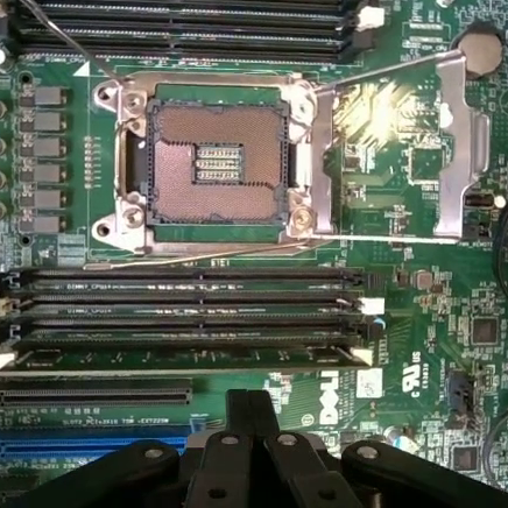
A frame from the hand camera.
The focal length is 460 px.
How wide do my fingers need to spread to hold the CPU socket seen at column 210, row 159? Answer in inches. I'd put it at 2.3 in.
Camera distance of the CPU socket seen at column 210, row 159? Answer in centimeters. It's roughly 19.3 cm from the lens.
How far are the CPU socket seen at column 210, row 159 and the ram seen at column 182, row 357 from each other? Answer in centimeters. ~8.2 cm
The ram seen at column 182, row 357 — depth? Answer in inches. Looks like 7.2 in.
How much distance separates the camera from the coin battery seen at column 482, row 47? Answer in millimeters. 196 mm, roughly.
